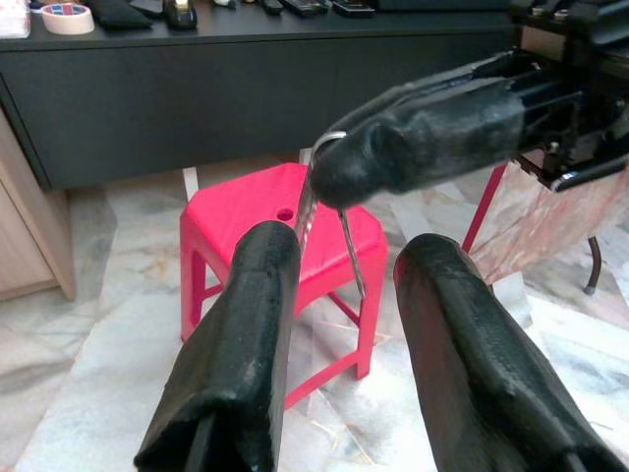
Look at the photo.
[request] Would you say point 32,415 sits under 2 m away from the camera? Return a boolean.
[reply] true
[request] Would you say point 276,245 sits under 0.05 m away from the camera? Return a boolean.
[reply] false
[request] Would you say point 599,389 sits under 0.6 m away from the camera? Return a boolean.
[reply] false
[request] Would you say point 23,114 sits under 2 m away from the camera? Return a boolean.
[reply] true
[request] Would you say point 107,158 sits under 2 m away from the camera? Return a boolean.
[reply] true
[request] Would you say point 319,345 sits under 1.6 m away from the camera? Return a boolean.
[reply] true
